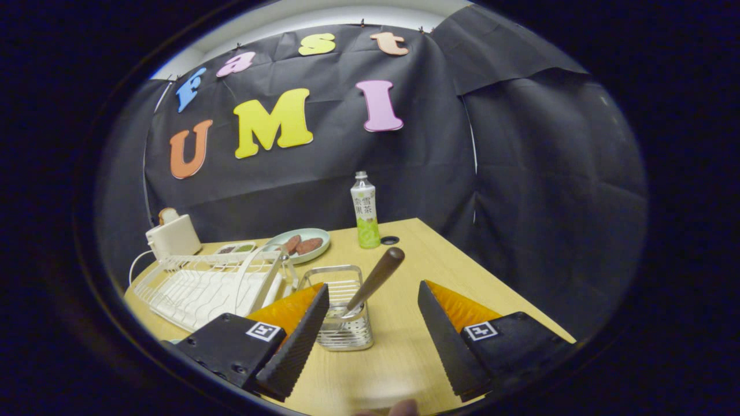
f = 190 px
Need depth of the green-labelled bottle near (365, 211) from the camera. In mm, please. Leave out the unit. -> 440
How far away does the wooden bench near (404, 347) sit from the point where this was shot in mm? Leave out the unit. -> 165
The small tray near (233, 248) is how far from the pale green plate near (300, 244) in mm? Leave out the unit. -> 277
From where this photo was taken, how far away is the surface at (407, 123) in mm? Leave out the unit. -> 700
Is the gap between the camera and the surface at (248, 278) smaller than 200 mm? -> No.
